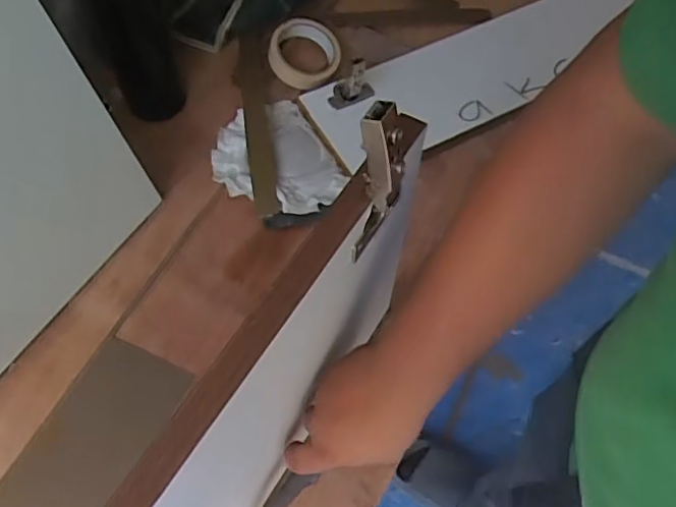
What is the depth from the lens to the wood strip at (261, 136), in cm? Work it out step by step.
Edges: (247, 33), (267, 217)
Real span across the line of sight ~ 24.5 cm
Span in pixels = sqrt((267 - 247)**2 + (217 - 33)**2) = 185 px
Focal length ~ 600 px
Depth = focal length * real span / span in pixels = 600 * 24.5 / 185 = 79.5 cm
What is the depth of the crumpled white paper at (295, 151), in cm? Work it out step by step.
Edges: (212, 176), (349, 177)
Real span across the line of sight ~ 17.4 cm
Span in pixels = sqrt((349 - 212)**2 + (177 - 176)**2) = 137 px
Depth = focal length * real span / span in pixels = 600 * 17.4 / 137 = 76.2 cm
